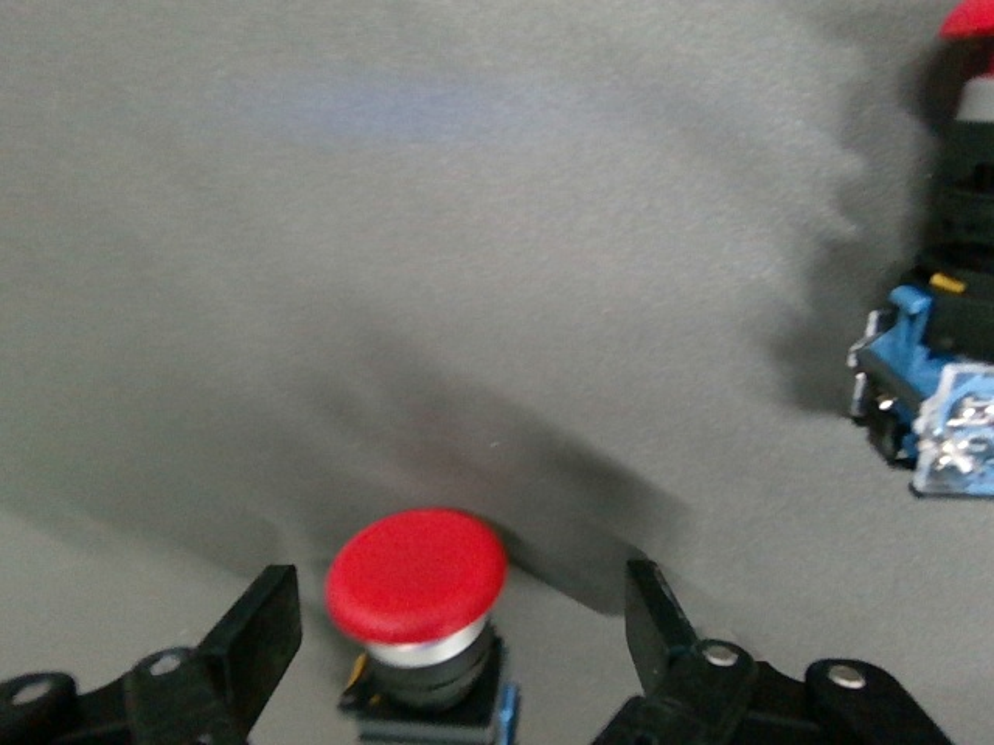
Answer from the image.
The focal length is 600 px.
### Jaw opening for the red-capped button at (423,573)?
3.8 centimetres

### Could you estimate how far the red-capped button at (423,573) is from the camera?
12.8 centimetres

